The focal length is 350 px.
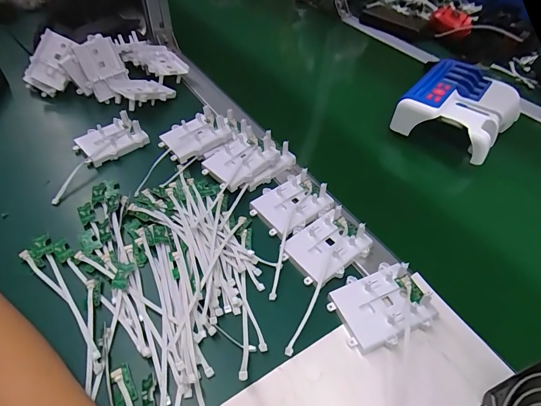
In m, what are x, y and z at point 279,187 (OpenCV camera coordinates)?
(0.011, -0.018, 0.414)

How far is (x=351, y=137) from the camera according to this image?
4.004 feet

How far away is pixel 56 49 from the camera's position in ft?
1.750

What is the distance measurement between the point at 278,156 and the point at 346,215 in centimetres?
12.0

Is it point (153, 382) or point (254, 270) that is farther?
point (254, 270)

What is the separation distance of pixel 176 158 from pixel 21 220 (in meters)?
0.185

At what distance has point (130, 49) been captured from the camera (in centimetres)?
57.9

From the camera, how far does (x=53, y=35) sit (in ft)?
1.768

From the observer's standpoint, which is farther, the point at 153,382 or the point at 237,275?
the point at 237,275

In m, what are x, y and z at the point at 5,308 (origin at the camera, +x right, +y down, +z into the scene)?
(-0.214, 0.085, 0.281)

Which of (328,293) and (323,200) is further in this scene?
(323,200)

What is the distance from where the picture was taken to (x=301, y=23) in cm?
95.6

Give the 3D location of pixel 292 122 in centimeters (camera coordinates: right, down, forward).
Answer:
(10.7, -39.3, 168.8)

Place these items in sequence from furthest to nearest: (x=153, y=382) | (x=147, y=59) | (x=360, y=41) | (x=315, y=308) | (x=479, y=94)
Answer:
(x=360, y=41) > (x=147, y=59) > (x=479, y=94) > (x=315, y=308) > (x=153, y=382)

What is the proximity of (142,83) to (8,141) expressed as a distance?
0.667 ft

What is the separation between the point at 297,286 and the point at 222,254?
0.083 m

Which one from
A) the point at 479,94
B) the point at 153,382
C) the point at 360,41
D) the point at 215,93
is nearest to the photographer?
the point at 153,382

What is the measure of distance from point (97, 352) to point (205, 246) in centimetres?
13.2

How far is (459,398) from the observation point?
0.921 ft

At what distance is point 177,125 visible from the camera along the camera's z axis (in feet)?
1.540

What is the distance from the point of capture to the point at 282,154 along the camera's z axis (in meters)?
0.455

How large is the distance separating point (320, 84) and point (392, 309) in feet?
2.850

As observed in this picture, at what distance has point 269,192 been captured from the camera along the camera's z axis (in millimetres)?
413
